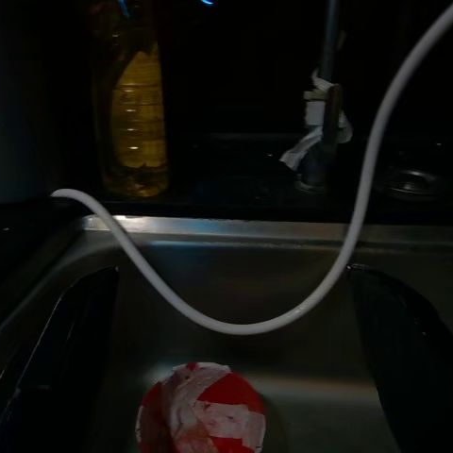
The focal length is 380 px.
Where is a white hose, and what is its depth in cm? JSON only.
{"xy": [209, 323], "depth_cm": 38.1}
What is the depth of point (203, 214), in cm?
40.6
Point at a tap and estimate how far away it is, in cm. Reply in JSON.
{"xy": [323, 103], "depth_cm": 36.5}
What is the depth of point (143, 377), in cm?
43.9
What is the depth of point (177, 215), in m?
0.41
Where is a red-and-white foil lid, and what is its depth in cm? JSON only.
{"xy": [200, 412], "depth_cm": 41.2}
